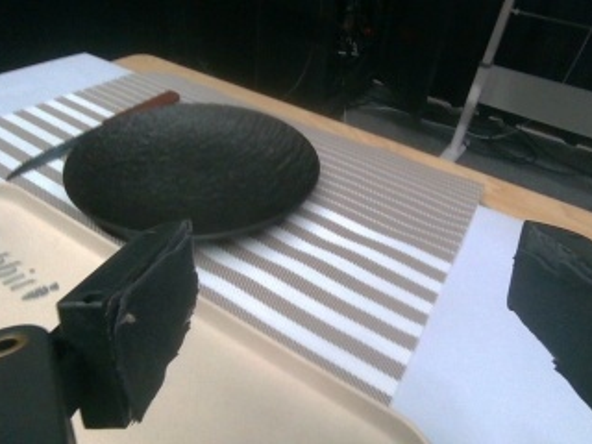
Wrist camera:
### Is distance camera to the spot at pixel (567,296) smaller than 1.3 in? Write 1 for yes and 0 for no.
0

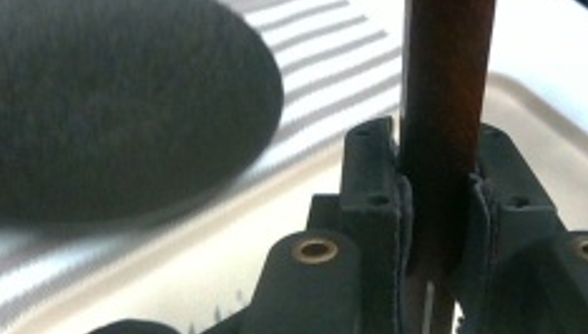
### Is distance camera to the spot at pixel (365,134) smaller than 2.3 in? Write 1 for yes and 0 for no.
0

